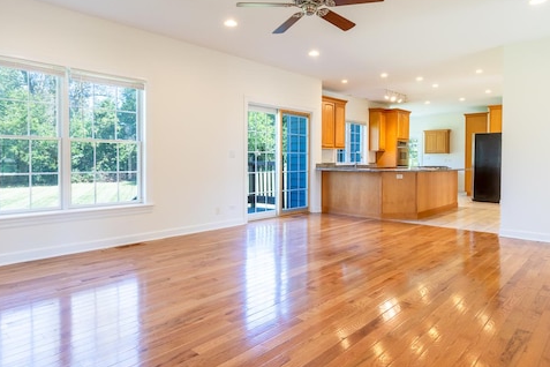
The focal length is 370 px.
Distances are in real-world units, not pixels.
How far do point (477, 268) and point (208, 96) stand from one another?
4322mm

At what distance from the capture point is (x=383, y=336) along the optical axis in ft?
7.53

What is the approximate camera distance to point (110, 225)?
186 inches

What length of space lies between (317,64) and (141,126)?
3243 millimetres

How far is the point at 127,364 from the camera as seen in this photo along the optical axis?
2015 millimetres

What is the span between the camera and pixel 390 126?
1027 centimetres

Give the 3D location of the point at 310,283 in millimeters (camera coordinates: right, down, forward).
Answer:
(323, 893, 3299)

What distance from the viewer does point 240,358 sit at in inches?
81.1

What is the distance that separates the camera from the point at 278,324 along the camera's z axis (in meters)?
2.47

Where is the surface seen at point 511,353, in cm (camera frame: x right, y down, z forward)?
(135, 97, 208)

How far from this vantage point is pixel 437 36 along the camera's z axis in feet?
16.0

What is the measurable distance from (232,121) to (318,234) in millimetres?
2341

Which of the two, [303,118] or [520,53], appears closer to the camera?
[520,53]

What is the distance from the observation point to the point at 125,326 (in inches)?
97.5

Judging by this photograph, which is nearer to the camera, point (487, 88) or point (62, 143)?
point (62, 143)

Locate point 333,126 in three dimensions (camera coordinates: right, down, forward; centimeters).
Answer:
(137, -133, 843)

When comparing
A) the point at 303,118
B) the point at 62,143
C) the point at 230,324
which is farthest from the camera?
the point at 303,118

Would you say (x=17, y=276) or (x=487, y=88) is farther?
(x=487, y=88)

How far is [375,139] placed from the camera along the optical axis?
10.2 m

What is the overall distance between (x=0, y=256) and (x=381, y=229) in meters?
5.04

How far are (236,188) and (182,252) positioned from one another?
2.02 metres

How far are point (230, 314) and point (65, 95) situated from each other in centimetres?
332

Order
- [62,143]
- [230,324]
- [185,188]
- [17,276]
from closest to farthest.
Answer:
[230,324]
[17,276]
[62,143]
[185,188]
